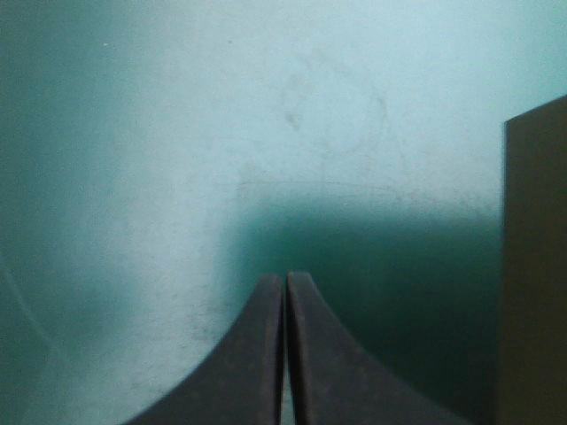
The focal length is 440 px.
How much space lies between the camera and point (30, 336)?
0.240 metres

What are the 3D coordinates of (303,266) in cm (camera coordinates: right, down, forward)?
(1.7, 5.5, 31.6)

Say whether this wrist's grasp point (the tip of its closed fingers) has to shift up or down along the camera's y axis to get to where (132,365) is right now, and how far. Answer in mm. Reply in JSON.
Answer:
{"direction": "down", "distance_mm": 71}

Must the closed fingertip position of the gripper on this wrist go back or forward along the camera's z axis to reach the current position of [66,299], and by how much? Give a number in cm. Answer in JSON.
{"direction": "forward", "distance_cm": 13.0}

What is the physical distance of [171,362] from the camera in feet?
0.885

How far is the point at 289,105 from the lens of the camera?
0.334 metres

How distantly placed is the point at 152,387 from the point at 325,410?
0.235m

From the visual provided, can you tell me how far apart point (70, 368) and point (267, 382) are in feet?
0.724

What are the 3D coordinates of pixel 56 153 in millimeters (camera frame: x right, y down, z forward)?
(-132, -22, 260)

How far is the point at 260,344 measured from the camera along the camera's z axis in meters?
0.082

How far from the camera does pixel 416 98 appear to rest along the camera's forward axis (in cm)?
39.2

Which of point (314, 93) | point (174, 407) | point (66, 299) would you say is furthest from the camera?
point (314, 93)

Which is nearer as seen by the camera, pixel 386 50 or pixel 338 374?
pixel 338 374

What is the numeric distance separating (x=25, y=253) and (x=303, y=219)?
178mm

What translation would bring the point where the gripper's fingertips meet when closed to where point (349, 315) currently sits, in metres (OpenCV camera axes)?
(0.050, 0.062, 0.208)

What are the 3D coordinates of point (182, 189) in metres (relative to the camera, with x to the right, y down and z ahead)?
(-0.065, -0.001, 0.289)

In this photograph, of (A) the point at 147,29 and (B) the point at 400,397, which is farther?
(A) the point at 147,29

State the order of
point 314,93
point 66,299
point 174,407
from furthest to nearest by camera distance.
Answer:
point 314,93, point 66,299, point 174,407

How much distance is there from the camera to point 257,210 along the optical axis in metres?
0.310

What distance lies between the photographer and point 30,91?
26.0 centimetres

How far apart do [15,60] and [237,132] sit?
140mm

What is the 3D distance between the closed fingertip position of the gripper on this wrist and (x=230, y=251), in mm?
181

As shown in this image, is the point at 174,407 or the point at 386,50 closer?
the point at 174,407

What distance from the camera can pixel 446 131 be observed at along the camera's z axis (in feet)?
1.314

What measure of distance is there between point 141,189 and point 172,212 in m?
0.024

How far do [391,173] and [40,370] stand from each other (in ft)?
0.918

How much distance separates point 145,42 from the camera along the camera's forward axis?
29.4 centimetres
